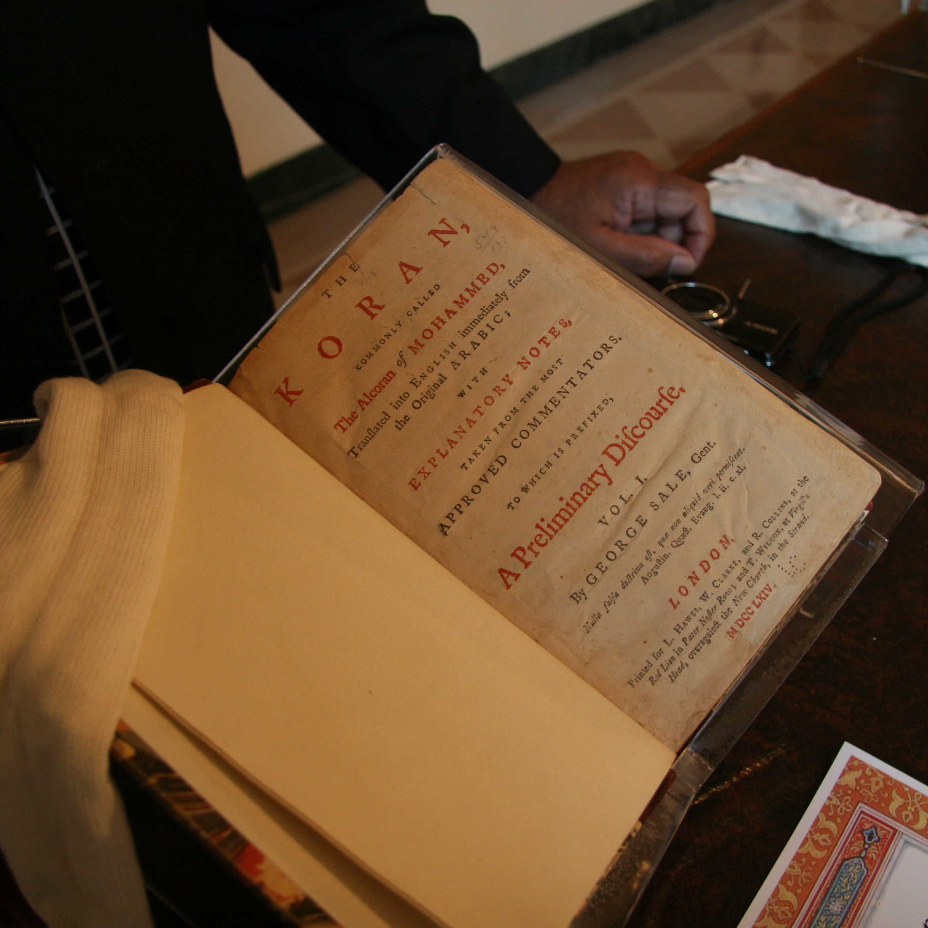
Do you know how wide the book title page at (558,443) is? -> Approx. 0.136 m.
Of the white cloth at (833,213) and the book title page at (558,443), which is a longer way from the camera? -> The white cloth.
